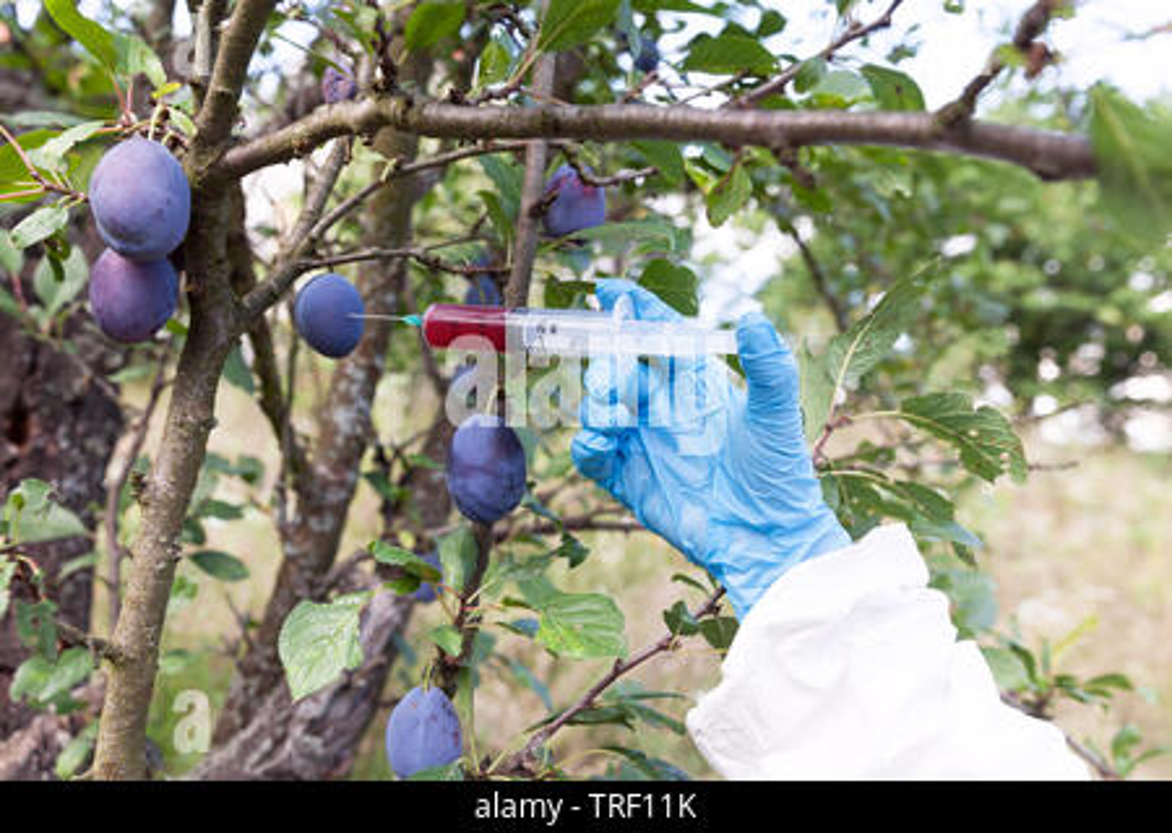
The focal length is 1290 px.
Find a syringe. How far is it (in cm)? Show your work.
Position in the image: (569, 331)
Endpoints: (371, 316), (735, 342)
Apparent size = sqrt((735 - 371)^2 + (342 - 316)^2) = 365 px
Real size: about 16.5 cm
Distance from the camera = focal length * real size / apparent size = 1290 * 16.5 / 365 = 58.3 cm
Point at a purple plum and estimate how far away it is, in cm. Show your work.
Position in the image: (141, 199)
Endpoints: (128, 139), (152, 259)
Apparent size = sqrt((152 - 128)^2 + (259 - 139)^2) = 122 px
Real size: about 4.7 cm
Distance from the camera = focal length * real size / apparent size = 1290 * 4.7 / 122 = 49.7 cm
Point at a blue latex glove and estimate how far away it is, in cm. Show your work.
Position in the image: (709, 454)
Endpoints: (597, 290), (795, 563)
Apparent size = sqrt((795 - 597)^2 + (563 - 290)^2) = 337 px
Real size: about 16.2 cm
Distance from the camera = focal length * real size / apparent size = 1290 * 16.2 / 337 = 62.0 cm
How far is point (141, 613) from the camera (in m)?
0.564
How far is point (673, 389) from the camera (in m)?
0.642
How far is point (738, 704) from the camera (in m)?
0.544
